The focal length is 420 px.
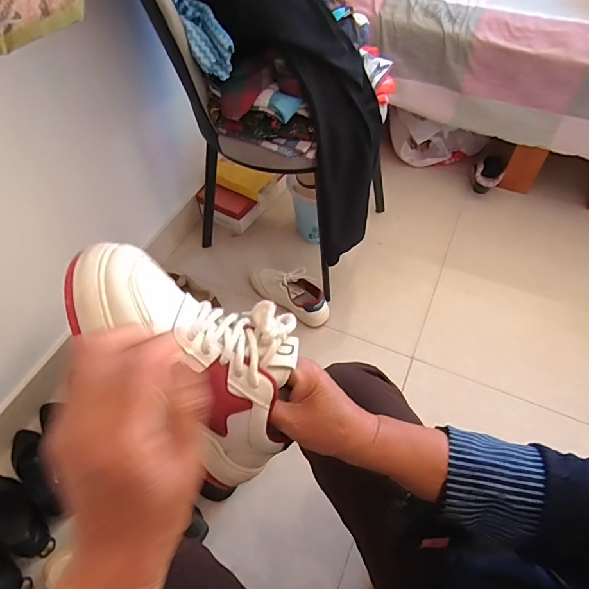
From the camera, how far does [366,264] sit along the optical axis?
49.88 inches

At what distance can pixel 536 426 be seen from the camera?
2.999ft

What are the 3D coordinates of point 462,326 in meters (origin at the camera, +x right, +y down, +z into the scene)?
(0.441, 0.083, 1.090)

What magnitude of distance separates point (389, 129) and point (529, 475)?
1.425 metres

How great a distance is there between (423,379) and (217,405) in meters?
0.783

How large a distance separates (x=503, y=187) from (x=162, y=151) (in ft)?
3.710

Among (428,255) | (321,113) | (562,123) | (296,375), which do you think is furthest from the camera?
(428,255)

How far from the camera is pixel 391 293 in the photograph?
1.195 metres

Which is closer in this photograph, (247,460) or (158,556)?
(158,556)

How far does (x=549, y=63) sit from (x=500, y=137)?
238 millimetres

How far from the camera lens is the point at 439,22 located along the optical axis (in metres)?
1.177

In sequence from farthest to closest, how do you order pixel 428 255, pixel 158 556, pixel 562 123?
1. pixel 428 255
2. pixel 562 123
3. pixel 158 556

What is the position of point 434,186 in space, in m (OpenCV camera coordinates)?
(0.480, -0.370, 1.425)

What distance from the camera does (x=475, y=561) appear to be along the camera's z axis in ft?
1.205

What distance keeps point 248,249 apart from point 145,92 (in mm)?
516

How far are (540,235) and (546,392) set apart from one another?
1.955 ft

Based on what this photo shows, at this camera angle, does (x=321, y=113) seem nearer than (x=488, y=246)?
Yes

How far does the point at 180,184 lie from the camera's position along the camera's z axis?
121.2cm

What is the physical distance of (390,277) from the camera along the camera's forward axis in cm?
121.0

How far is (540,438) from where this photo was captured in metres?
0.903

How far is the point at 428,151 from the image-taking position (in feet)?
4.992

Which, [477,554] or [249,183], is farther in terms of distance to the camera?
[249,183]

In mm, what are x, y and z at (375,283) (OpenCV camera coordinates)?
(240, -31, 1229)
